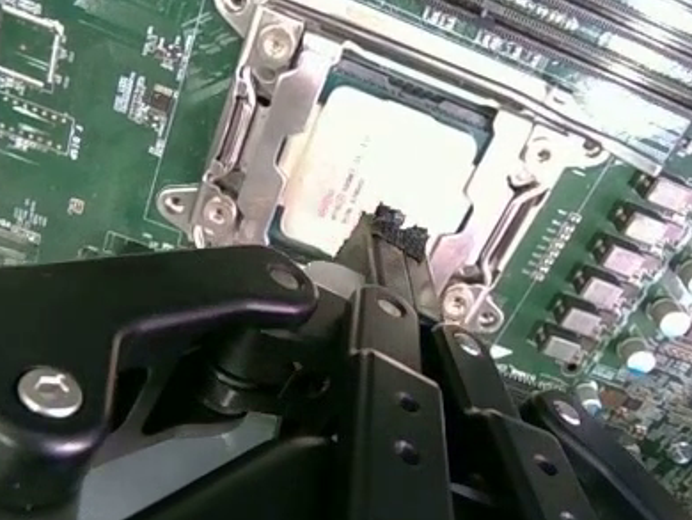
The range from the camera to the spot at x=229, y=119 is 173 mm.
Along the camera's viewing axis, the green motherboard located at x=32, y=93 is 178 mm out.
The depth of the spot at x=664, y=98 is 169 mm.
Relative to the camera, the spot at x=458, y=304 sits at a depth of 197 mm.
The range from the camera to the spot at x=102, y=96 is 178 mm.
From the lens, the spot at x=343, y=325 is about 116 mm away.
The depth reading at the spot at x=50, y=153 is 186 mm.
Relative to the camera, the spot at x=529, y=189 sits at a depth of 181 mm.
